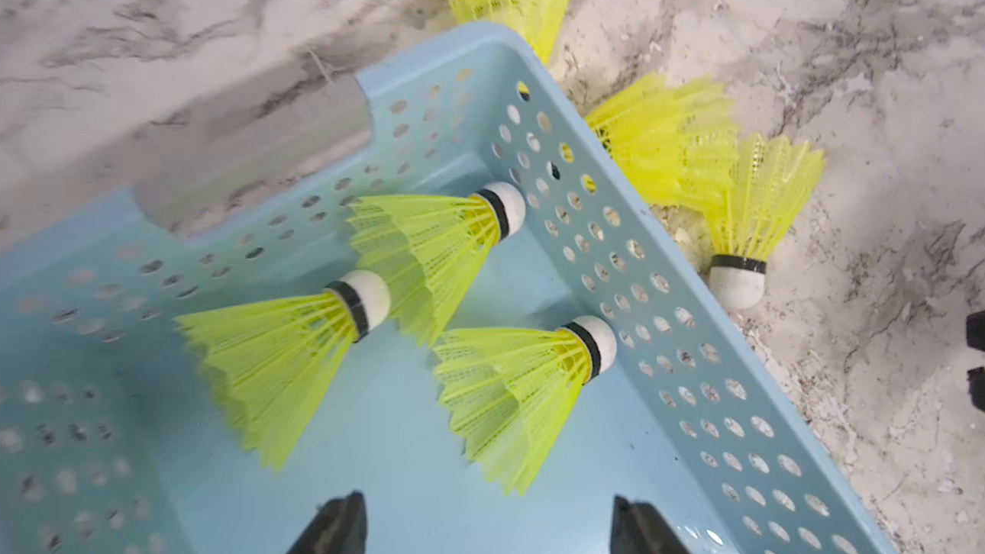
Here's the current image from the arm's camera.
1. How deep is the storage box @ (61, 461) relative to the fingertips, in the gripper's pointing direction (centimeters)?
5.1
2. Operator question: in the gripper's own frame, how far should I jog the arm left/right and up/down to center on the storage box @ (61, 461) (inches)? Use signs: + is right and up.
[-5.3, -1.8]
